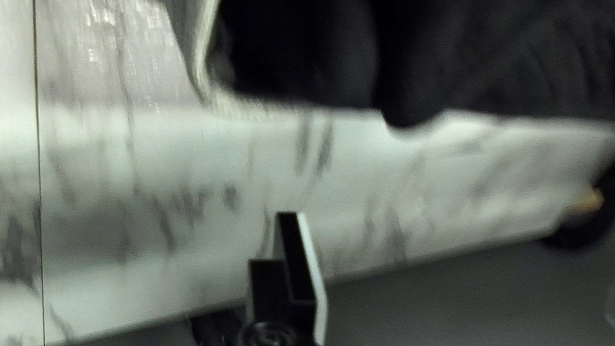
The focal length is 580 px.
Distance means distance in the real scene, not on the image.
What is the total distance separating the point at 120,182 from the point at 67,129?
2.50 inches

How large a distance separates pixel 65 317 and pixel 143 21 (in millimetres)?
287

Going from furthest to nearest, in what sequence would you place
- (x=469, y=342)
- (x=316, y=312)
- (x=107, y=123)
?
(x=469, y=342) → (x=107, y=123) → (x=316, y=312)

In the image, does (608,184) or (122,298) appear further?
(608,184)

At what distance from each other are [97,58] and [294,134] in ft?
0.569

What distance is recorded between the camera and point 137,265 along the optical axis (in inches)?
18.80

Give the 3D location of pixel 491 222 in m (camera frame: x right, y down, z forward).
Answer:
(0.219, 0.062, 0.740)

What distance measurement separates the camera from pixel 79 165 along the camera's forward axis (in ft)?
1.235

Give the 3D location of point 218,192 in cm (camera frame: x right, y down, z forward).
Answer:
(-7.1, 1.5, 46.1)

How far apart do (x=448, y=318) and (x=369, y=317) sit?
0.101 meters

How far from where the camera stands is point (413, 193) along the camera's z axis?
0.601 metres

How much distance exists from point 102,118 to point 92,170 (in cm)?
4.4

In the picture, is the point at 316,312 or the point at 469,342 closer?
the point at 316,312

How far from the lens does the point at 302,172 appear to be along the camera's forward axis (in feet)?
1.626

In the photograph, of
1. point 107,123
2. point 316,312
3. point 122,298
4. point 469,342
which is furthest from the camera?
point 469,342

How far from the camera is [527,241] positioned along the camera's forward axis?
2.755ft

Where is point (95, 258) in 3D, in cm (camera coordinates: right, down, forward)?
(-17.0, 6.8, 44.7)

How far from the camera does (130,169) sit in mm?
401

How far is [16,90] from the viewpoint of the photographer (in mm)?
319

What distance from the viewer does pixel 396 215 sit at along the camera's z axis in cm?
61.9

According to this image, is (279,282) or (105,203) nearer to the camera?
(279,282)

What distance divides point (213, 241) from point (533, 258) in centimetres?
50.3

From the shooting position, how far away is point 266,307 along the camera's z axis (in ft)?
0.382
